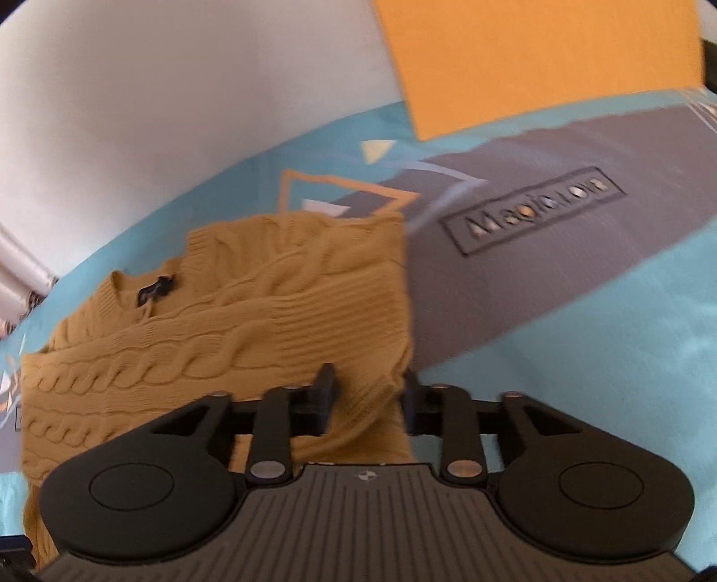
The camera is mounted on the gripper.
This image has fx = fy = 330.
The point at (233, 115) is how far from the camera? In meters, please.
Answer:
0.299 meters
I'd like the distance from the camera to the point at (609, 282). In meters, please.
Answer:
0.188 meters
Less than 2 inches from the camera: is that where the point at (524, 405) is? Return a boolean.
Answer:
false
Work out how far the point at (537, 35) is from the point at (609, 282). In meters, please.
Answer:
0.251 meters
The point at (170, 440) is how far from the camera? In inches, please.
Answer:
2.4 inches
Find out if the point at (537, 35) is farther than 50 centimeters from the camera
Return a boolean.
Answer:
false
